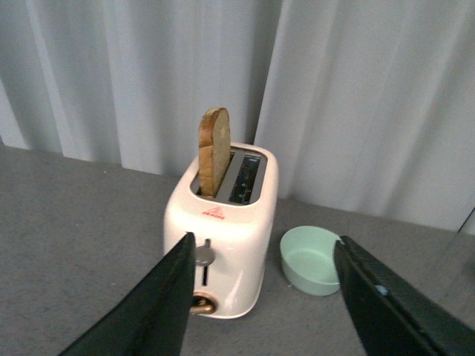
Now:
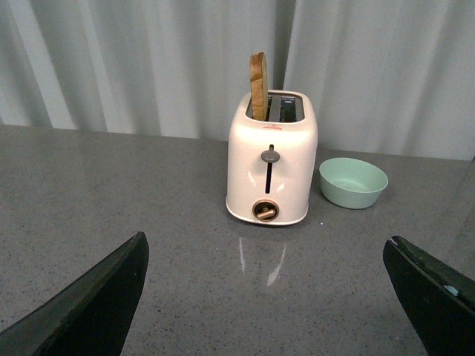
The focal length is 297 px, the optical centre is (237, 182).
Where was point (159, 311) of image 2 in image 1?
out of view
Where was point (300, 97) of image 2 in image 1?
[266, 157]
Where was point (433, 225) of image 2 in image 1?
hidden
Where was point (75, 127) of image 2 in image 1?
[27, 146]
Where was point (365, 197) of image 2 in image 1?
[324, 288]
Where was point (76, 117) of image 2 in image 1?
[28, 136]
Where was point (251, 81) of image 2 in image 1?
[200, 147]
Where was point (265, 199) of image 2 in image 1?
[201, 292]
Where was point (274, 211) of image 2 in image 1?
[211, 307]
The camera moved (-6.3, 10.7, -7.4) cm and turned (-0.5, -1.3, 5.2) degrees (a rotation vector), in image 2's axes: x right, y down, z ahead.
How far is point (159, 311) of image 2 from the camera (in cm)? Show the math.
Match in image 1: out of view, so can't triangulate
Depth ≈ 34.4 cm
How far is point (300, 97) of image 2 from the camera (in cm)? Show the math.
Match in image 1: (266, 157)
Lens distortion: small
Corrected for the turn = (266, 157) rotated by (0.5, 1.3, -5.2) degrees = (270, 151)
Disparity in y = 151 - 97 = 54 px
Pixels from centre = 151 - 182 = -31 px
Depth = (focal length * move down - pixels from centre * move ahead) / disparity = (297 * 10.7 - (-31) * (-7.4)) / 54 = (3177.9 - 229.4) / 54 = 2948.5 / 54 = 54.6 cm
